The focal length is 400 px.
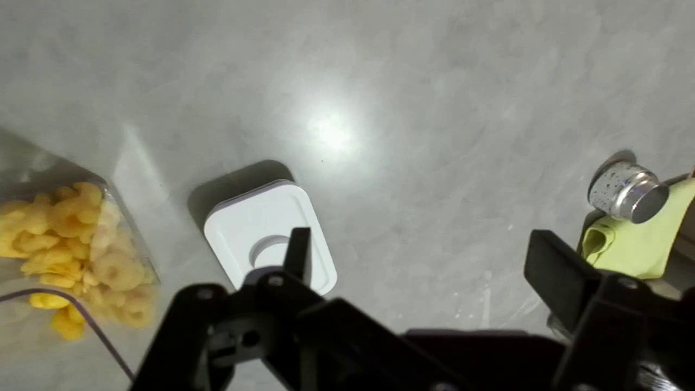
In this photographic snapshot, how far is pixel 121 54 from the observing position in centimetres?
30.9

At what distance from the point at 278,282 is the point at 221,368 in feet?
0.091

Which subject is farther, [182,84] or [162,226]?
[162,226]

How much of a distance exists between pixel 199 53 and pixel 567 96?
41.3 centimetres

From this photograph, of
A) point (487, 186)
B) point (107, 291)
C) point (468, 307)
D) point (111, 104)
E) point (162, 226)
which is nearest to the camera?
point (111, 104)

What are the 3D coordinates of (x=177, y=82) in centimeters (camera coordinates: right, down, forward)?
(-14.2, -9.6, 33.1)

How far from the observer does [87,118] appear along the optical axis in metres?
0.324

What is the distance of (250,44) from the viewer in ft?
1.099

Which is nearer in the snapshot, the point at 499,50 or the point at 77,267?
the point at 77,267

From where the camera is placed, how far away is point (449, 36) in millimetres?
387

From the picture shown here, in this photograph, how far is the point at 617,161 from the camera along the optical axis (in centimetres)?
56.9

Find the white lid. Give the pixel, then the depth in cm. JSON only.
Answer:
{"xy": [257, 225], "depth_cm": 40.9}

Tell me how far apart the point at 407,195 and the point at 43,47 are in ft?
1.178

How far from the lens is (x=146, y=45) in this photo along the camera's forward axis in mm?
312

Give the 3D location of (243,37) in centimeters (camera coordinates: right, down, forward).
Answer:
(-8.7, -13.2, 33.0)

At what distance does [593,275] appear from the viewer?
0.125 metres

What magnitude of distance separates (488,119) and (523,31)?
0.095m

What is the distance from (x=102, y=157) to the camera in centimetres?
34.3
